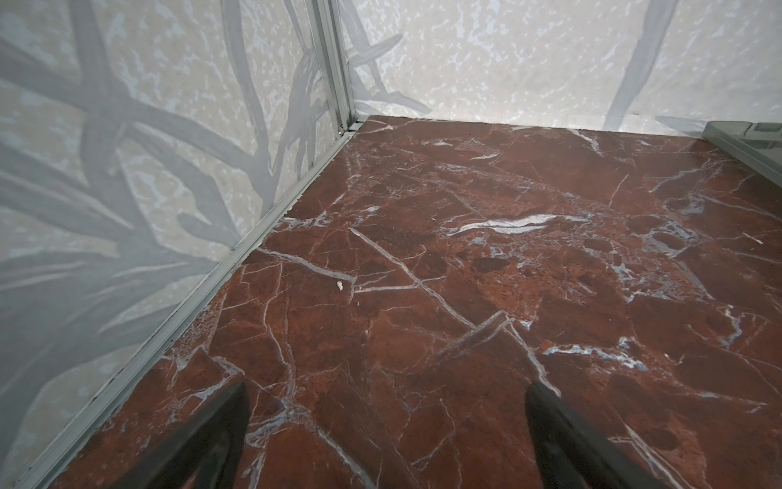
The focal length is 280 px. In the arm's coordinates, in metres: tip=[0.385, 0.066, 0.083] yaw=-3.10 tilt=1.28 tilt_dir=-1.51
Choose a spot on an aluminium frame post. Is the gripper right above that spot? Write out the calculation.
Aluminium frame post: at (334, 67)
Where the gripper would land: (399, 454)
Offset right in the image ≈ -0.078 m
Offset up in the image ≈ 0.440 m
Image right, in the arm's axes = (cos(yaw), sin(yaw)) = (cos(-3.10), sin(-3.10)) = (-0.999, -0.042)
Image up, in the arm's axes = (-sin(yaw), cos(yaw)) = (0.042, -0.999)
Move = offset right × image right + offset up × image up = -0.078 × (-0.999, -0.042) + 0.440 × (0.042, -0.999) = (0.096, -0.436) m
New position = tip + move = (0.385, 0.066) + (0.096, -0.436) = (0.481, -0.370) m
Length of the move = √(0.096² + (-0.436)²) = 0.446 m
Lined up (within 0.02 m)? 0.446 ≥ 0.02, so no
